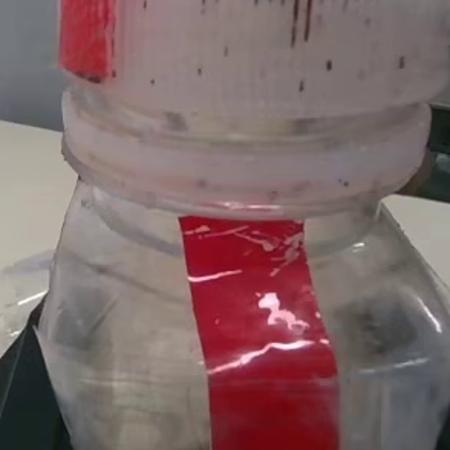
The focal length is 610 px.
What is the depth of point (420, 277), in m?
0.066
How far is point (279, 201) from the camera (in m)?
0.059
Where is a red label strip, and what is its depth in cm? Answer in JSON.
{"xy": [271, 366], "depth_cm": 5.5}
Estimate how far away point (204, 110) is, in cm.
5.7
